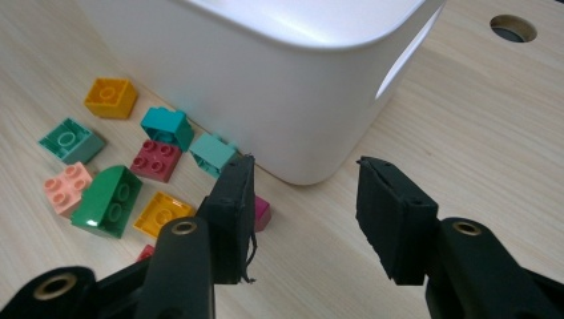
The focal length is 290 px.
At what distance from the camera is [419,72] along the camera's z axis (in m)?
0.299

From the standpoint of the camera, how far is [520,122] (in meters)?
0.267

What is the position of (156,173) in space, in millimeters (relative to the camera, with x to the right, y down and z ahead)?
(-101, 12, 233)

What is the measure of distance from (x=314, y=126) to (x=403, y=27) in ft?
0.196

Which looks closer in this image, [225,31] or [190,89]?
[225,31]

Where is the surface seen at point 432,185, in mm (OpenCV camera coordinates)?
(124, 22, 237)

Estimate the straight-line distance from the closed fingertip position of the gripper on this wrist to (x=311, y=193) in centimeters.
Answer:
12.4

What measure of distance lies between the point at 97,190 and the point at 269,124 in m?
0.135

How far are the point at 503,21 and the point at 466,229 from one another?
1.337 ft

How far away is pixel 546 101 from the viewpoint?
0.915 feet

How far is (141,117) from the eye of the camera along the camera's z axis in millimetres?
272

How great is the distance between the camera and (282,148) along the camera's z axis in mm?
180

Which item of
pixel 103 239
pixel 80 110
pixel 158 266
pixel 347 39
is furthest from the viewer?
pixel 80 110

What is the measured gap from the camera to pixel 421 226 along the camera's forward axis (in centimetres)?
6.7

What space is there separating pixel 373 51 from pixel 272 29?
0.126 feet

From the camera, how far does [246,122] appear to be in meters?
0.180

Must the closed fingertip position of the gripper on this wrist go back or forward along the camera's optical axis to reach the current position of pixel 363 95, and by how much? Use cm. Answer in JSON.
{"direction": "forward", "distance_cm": 2.5}

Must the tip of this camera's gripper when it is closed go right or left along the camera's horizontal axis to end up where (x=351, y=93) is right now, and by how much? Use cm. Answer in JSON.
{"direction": "right", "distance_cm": 2.2}

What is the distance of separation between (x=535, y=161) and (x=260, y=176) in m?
0.237

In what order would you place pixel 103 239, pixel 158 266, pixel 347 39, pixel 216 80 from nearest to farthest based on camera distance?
pixel 158 266
pixel 347 39
pixel 216 80
pixel 103 239

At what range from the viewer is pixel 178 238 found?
64mm

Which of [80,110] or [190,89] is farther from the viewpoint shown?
[80,110]

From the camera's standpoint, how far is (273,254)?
0.211m

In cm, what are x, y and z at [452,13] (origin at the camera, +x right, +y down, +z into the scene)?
(20.6, -17.5, 34.5)

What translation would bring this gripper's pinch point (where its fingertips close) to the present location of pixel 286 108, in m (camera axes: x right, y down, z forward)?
(-0.006, -0.031, 0.029)

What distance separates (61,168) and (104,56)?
13.7 cm
